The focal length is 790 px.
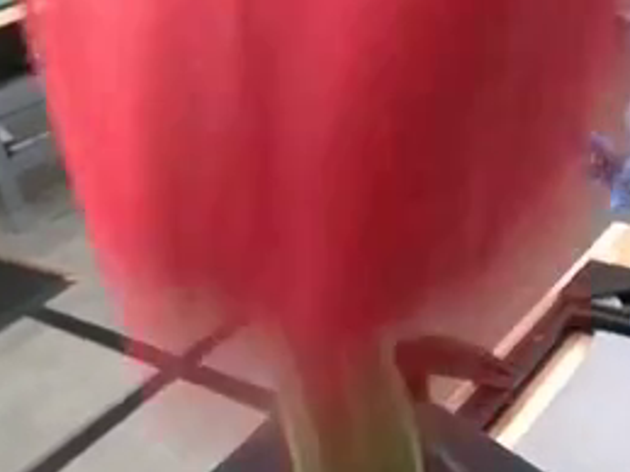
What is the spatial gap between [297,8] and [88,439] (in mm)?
2083

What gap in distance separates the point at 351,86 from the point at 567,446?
1.646ft

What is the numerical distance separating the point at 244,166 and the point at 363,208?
12mm

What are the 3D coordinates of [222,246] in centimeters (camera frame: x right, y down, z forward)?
(-0.9, 0.1, 7.9)

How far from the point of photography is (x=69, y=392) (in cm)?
219.9

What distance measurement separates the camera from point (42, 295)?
2.78 meters

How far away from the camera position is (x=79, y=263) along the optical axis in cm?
297.0

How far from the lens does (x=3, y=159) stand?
3.29 meters

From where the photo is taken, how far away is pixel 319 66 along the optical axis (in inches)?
2.92

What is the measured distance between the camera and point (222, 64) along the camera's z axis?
7.5cm

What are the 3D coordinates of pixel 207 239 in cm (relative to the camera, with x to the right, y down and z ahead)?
(-1.1, 0.0, 7.9)

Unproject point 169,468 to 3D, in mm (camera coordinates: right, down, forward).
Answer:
(-353, 561, 1850)

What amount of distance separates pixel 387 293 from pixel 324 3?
0.094 feet

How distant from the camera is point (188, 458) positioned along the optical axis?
1869 mm

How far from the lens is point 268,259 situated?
0.08 meters

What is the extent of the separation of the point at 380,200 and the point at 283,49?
0.056 feet

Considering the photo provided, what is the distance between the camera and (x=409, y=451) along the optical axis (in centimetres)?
8.6

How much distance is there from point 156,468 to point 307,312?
1902mm
